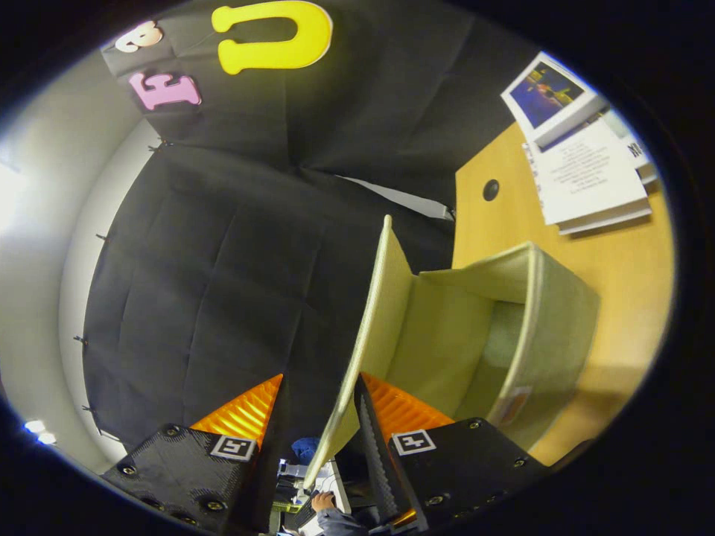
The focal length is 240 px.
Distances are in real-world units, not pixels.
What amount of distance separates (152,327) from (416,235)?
1201 mm

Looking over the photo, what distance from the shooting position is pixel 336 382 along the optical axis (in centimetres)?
83.5

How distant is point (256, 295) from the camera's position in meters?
0.85

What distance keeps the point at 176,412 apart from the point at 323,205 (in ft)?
4.05

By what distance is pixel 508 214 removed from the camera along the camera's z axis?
1.327ft

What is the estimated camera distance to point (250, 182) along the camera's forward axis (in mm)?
880

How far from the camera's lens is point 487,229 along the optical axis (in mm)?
474

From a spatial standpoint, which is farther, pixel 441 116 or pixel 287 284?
pixel 287 284

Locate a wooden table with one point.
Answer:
(625, 298)

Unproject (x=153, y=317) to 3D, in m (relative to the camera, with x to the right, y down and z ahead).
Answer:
(-0.852, 0.237, 0.749)

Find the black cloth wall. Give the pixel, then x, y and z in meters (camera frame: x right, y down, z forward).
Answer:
(223,283), at (-0.512, 0.064, 0.832)

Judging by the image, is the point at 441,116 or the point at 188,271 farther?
the point at 188,271

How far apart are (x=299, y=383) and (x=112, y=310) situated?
987 mm

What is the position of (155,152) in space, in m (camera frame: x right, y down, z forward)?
(-1.077, -0.777, 0.853)

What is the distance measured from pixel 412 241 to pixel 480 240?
0.45 metres

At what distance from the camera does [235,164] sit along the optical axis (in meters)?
0.89

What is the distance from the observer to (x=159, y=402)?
664 mm

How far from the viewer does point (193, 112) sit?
1.970 feet

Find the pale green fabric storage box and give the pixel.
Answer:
[554, 327]

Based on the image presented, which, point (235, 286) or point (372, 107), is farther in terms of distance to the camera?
point (235, 286)
